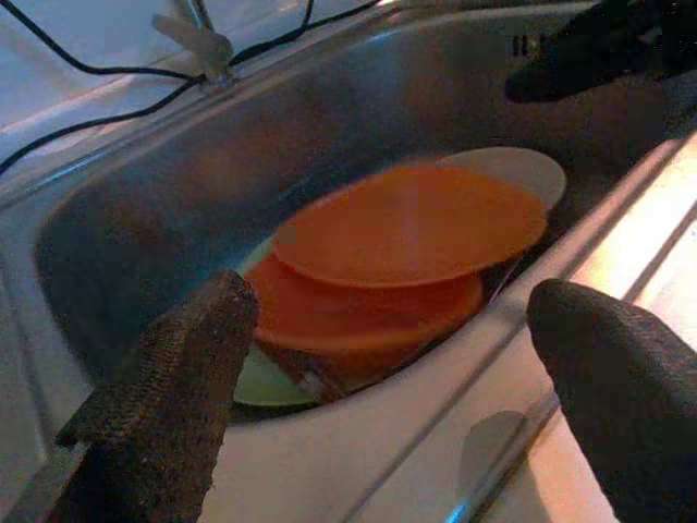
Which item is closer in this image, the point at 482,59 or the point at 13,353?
the point at 13,353

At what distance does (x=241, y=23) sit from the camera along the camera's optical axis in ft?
1.679

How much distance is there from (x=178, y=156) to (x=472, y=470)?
15.71 inches

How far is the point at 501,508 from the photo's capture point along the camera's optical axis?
0.102m

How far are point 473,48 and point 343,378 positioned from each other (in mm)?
389

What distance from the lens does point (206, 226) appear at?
459 mm

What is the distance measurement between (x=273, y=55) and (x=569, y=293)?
51.3 centimetres

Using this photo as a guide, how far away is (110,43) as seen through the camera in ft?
1.380

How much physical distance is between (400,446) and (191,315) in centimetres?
7.5

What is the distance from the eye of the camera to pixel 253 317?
0.099 metres

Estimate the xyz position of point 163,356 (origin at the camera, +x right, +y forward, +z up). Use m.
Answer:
(-0.029, 0.068, -0.014)

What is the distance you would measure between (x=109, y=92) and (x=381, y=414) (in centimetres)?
44.9

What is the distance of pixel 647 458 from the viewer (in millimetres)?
65

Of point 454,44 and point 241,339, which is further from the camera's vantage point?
point 454,44

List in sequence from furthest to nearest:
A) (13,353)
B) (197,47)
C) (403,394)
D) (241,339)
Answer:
(197,47), (13,353), (403,394), (241,339)

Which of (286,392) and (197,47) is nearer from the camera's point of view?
(286,392)

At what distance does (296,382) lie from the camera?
0.278 m

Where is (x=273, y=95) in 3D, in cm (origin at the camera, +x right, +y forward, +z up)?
(-8.2, 46.3, 17.6)

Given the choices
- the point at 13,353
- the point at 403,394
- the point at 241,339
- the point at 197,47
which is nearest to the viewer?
the point at 241,339

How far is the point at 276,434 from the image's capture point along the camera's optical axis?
0.138 m

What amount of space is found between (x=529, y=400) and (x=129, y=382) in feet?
0.331

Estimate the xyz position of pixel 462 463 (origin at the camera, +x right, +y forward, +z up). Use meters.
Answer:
(0.028, 0.113, -0.052)

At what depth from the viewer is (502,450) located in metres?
0.112
